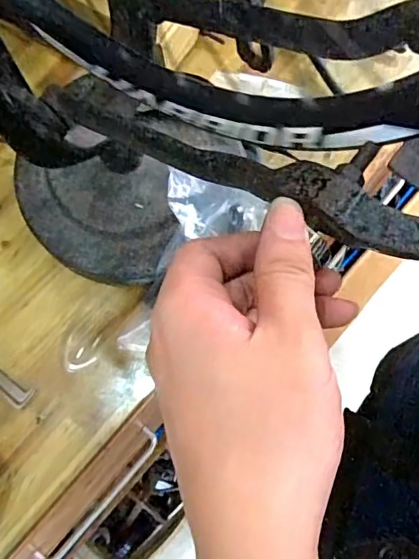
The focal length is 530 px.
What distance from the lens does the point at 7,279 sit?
607 mm

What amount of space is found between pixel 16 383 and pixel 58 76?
32.8 centimetres

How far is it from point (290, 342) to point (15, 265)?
503 mm

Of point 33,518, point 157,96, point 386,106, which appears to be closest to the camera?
point 386,106

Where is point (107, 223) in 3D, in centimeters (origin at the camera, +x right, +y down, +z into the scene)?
(-10.4, -5.6, 56.1)

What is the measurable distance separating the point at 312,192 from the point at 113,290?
40.7cm

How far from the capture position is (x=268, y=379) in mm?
164

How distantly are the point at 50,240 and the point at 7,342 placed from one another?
0.122 m

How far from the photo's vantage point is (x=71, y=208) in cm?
56.2

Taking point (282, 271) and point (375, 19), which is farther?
point (375, 19)

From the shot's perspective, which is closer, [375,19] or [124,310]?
[375,19]

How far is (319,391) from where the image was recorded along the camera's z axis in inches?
6.52

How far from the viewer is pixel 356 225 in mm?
215

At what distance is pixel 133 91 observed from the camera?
1.223 feet

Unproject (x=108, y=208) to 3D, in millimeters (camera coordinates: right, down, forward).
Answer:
(-103, -71, 560)

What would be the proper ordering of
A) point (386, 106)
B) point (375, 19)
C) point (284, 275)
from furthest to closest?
point (375, 19) > point (386, 106) > point (284, 275)

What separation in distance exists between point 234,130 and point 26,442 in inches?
16.16

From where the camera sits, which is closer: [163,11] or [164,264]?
[163,11]

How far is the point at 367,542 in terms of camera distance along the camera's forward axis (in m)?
0.233

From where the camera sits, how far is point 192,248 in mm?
221

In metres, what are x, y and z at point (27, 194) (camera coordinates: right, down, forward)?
(-0.198, -0.091, 0.602)

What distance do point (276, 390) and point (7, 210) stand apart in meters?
0.538

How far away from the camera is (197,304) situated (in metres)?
0.182
